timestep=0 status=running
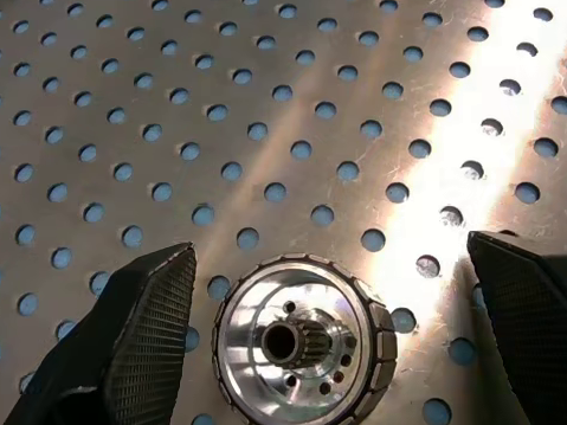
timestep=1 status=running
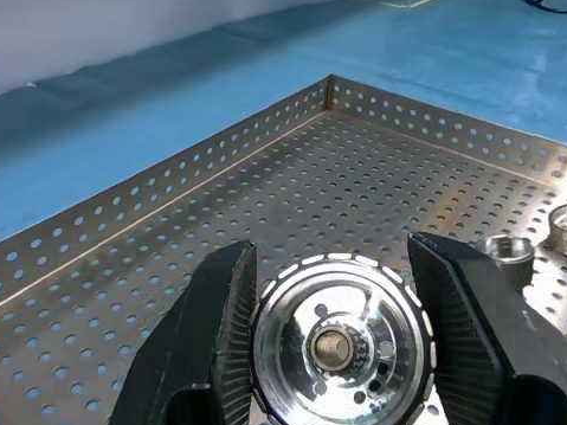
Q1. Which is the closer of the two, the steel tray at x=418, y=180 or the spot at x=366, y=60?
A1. the steel tray at x=418, y=180

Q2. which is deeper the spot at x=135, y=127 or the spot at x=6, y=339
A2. the spot at x=135, y=127

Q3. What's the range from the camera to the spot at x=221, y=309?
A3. 7.2 cm

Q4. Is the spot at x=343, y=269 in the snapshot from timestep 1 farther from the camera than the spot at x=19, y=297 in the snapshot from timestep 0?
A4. nope

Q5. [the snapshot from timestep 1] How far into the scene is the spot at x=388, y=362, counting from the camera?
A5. 8.2 cm

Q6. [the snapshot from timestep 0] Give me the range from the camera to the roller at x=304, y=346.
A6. 9.5 cm

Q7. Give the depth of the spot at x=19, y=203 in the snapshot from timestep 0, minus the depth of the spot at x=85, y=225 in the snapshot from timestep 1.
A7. -14.7 cm

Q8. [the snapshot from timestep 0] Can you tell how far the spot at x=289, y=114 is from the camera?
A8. 14.5 cm

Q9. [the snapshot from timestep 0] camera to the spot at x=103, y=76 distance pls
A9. 16.4 cm

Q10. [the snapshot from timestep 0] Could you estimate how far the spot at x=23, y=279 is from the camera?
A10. 13.9 cm

